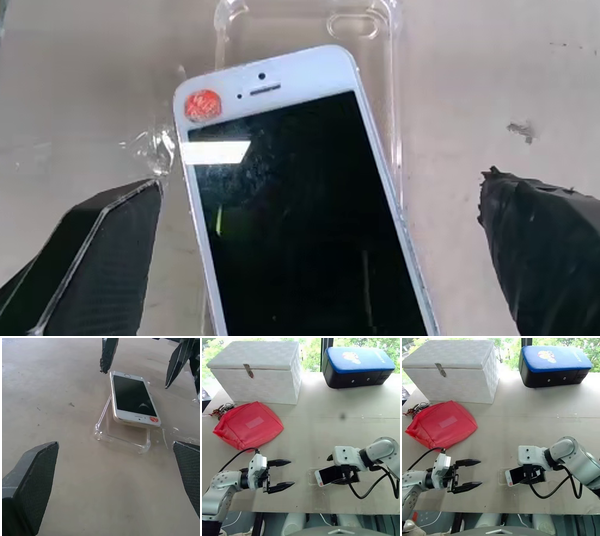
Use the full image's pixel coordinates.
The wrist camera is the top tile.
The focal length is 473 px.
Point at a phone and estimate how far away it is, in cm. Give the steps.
Location: (316, 250)
Edge pixels: (208, 288), (404, 240)
Apparent size = √((404 - 208)² + (288 - 240)²) = 202 px
Physical size ≈ 5.5 cm
Distance = focal length · physical size / apparent size = 473 · 5.5 / 202 = 12.9 cm
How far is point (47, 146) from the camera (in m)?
0.155
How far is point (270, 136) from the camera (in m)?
0.138
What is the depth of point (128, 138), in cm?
15.5
